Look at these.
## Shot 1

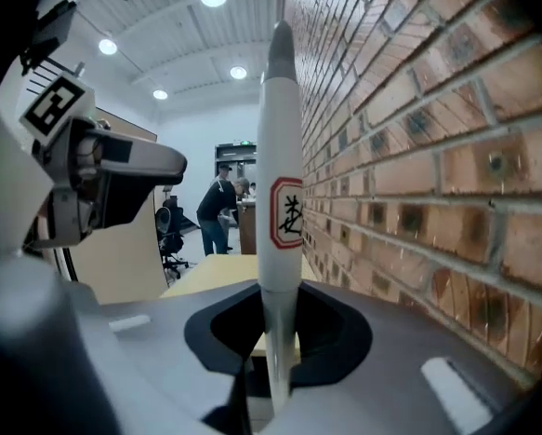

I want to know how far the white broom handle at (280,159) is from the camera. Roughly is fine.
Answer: About 7 centimeters
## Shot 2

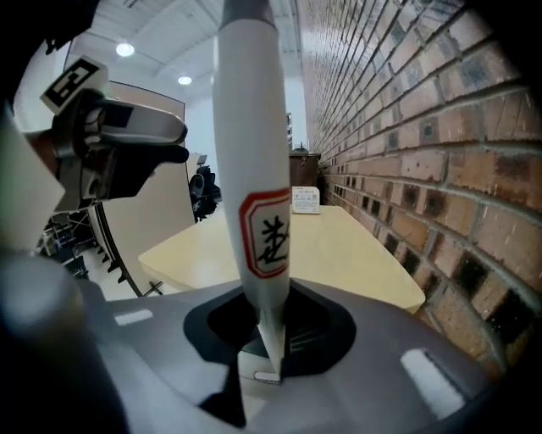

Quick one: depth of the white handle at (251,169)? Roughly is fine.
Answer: About 4 centimeters
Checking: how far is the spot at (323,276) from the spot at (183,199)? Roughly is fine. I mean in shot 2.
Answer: About 148 centimeters
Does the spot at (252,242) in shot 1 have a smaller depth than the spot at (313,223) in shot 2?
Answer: No
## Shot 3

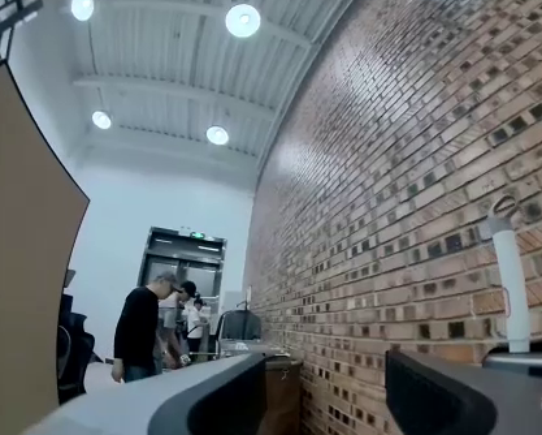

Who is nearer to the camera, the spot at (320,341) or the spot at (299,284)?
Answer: The spot at (320,341)
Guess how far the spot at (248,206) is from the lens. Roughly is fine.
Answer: About 549 centimeters
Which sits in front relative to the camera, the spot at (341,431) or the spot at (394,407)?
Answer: The spot at (394,407)
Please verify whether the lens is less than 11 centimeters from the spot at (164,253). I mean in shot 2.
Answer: No
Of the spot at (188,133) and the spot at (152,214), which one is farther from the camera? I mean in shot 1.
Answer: The spot at (188,133)
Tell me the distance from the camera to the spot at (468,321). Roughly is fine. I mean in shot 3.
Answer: About 27 centimeters
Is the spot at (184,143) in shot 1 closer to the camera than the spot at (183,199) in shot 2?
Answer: No
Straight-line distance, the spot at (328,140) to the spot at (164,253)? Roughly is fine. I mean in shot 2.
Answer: About 117 centimeters
